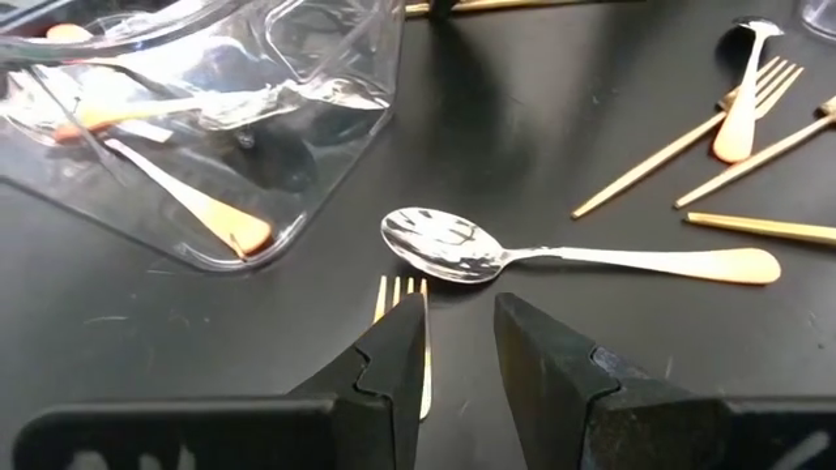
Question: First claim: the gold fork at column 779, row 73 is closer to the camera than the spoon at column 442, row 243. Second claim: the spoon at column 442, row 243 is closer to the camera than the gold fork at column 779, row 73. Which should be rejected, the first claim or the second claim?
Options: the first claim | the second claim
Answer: the first claim

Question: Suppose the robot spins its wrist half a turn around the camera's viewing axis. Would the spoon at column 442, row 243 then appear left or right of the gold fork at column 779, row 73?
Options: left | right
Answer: right

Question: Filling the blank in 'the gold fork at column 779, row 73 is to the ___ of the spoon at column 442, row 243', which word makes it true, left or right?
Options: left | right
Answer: right

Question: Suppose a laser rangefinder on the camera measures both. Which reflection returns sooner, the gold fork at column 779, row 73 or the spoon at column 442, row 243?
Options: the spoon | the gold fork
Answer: the spoon

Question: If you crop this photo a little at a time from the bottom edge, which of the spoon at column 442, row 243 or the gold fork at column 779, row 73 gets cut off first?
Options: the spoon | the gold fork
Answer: the spoon

